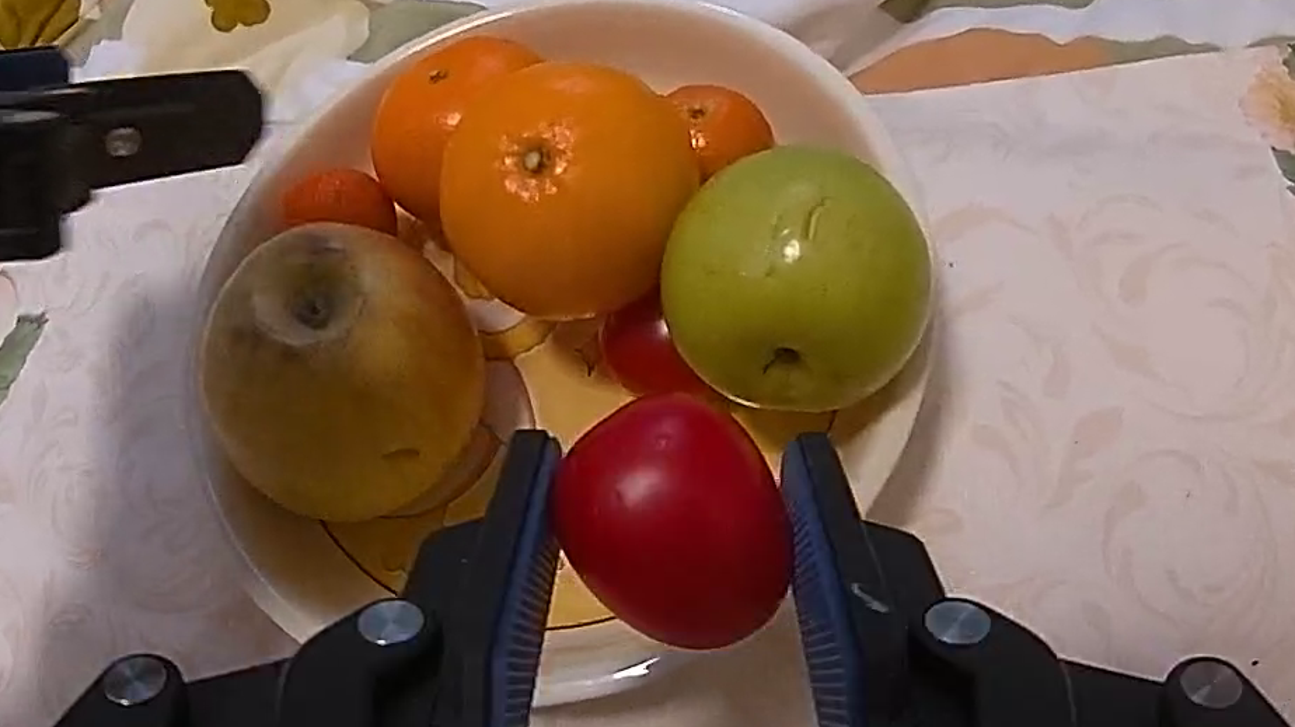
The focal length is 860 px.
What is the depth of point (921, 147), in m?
0.252
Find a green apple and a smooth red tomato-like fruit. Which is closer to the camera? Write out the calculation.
Green apple: at (800, 257), depth ≈ 15.5 cm
Smooth red tomato-like fruit: at (667, 503), depth ≈ 10.2 cm
Compare the depths: 10.2 < 15.5
Closer: smooth red tomato-like fruit
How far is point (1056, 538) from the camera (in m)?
0.181
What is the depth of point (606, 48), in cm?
26.2
